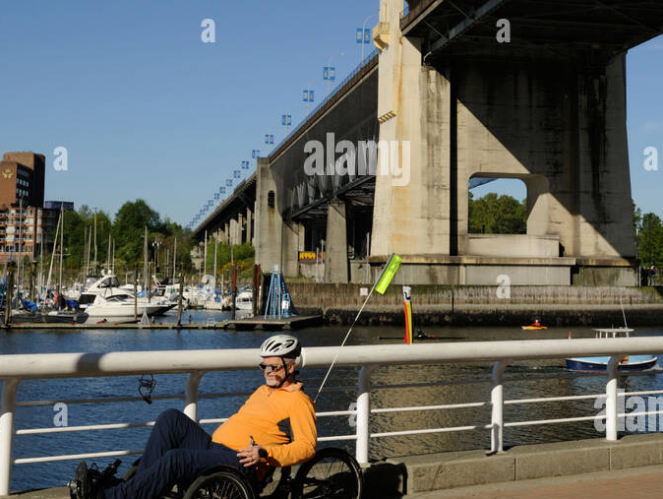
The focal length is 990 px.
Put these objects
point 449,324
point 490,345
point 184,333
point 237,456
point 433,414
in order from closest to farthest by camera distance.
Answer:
point 237,456, point 490,345, point 433,414, point 449,324, point 184,333

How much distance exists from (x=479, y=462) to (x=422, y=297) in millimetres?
48018

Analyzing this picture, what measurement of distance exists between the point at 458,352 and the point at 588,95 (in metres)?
55.4

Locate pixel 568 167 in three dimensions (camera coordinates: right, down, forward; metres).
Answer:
(14.68, -5.07, 61.13)

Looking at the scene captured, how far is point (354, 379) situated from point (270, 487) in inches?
1234

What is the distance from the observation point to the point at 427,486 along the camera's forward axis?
8.42m

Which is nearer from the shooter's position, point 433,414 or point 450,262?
point 433,414

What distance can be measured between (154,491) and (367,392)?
228cm

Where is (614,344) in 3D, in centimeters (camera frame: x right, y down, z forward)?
(246, 83, 862)

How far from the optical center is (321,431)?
78.9ft

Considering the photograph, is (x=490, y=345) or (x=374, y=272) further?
(x=374, y=272)

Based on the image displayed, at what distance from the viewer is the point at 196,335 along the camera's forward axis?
68.8 metres

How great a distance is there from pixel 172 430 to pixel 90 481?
588 millimetres

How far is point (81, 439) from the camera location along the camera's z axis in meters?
24.1

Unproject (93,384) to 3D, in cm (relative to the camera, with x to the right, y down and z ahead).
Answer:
(-803, 454, 3414)

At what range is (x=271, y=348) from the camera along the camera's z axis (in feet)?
22.2

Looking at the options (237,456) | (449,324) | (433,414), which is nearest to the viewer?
(237,456)

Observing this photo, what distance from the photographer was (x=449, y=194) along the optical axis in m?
59.7

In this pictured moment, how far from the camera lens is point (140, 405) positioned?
28.4 meters

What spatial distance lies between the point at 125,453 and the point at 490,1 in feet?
117

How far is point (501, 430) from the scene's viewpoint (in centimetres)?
892

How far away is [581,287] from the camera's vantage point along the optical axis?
5935 cm

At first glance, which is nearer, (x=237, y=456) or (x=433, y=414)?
(x=237, y=456)
